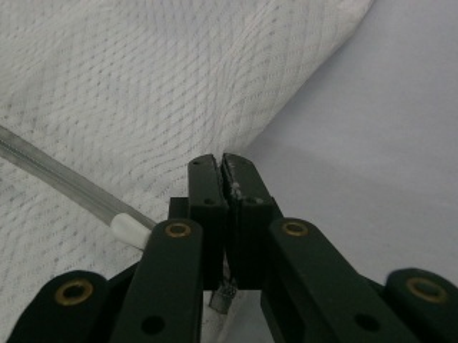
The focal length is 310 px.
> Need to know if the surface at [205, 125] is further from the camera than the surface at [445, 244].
yes
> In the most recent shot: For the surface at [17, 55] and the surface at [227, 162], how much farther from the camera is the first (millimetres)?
The surface at [17, 55] sits 77 millimetres further back.
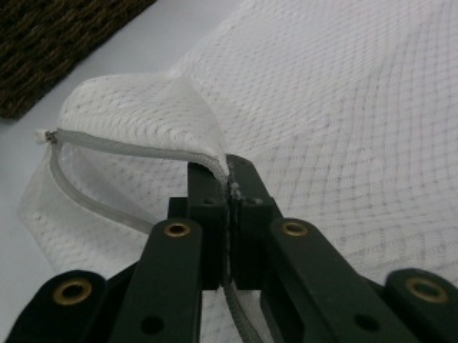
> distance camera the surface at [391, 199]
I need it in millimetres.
The surface at [391, 199] sits about 164 millimetres away.
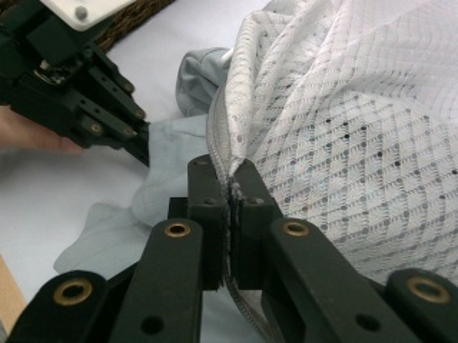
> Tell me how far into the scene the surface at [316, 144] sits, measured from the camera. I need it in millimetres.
I'd say 177 millimetres.
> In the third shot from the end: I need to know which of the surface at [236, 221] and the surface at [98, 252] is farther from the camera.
The surface at [98, 252] is further.
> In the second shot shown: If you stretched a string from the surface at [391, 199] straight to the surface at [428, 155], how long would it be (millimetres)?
Close to 32 millimetres.
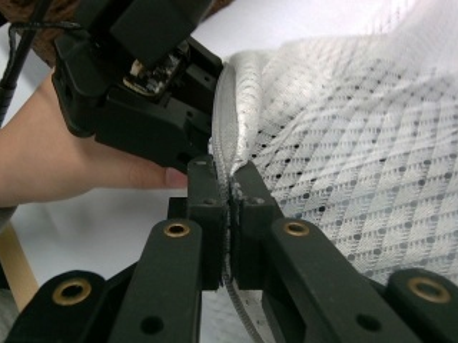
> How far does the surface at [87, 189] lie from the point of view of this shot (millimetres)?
Roughly 169 millimetres from the viewpoint.
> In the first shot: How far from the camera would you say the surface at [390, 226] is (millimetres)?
Its depth is about 119 millimetres.
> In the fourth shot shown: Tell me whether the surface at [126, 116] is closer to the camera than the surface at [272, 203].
no
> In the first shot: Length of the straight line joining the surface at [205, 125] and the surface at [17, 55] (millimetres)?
My estimate is 132 millimetres.
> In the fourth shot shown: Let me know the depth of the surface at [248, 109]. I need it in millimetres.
116 millimetres, roughly.
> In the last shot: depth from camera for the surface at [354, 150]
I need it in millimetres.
206 millimetres, roughly.
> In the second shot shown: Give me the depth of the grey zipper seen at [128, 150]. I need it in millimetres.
About 123 millimetres from the camera.
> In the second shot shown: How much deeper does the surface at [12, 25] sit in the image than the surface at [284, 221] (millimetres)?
About 140 millimetres further away.
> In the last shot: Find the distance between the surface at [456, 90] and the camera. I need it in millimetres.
Roughly 233 millimetres from the viewpoint.
